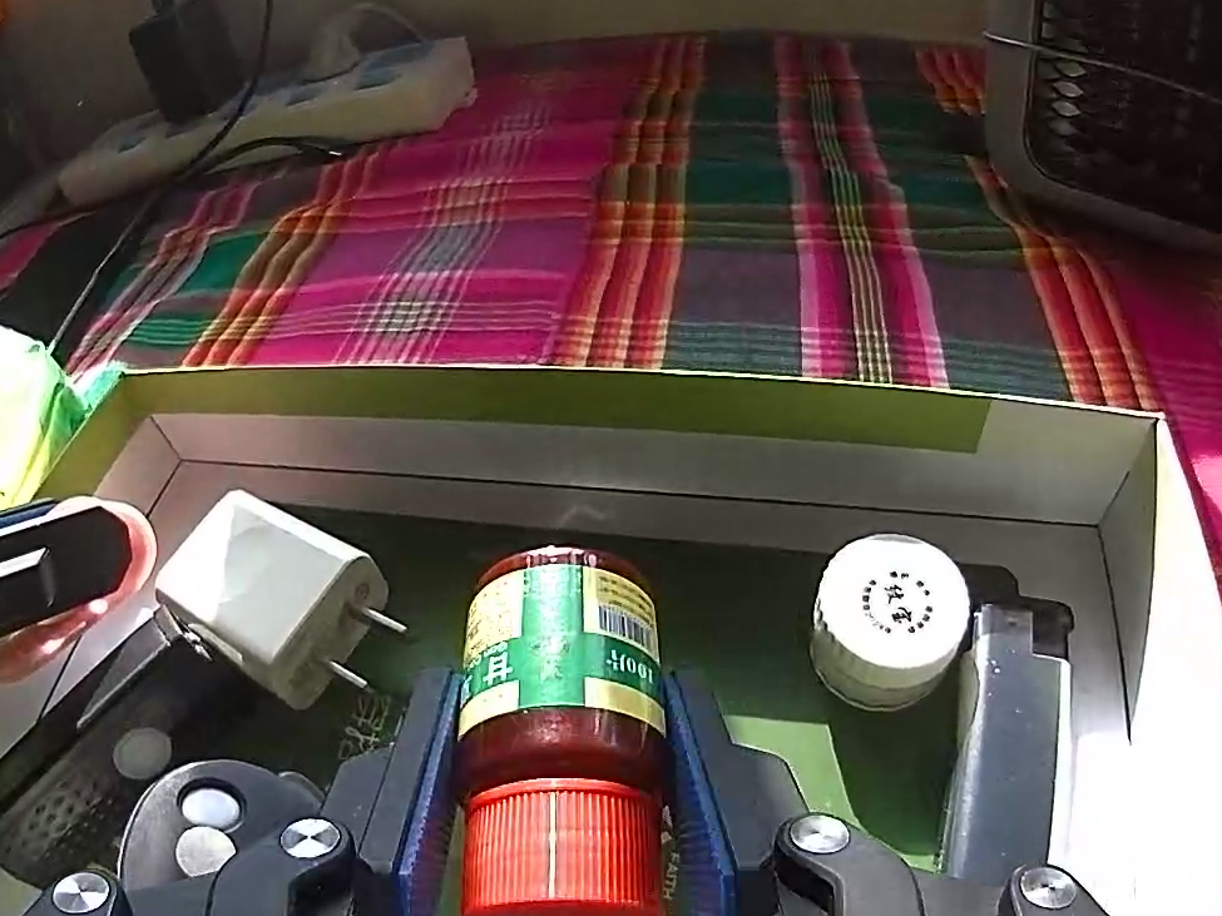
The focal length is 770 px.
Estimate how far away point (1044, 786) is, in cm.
10.2
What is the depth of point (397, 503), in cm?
17.8
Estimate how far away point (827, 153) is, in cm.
26.2
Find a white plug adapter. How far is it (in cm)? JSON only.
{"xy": [262, 585], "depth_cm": 14.4}
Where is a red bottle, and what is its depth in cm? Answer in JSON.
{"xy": [562, 766], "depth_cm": 9.6}
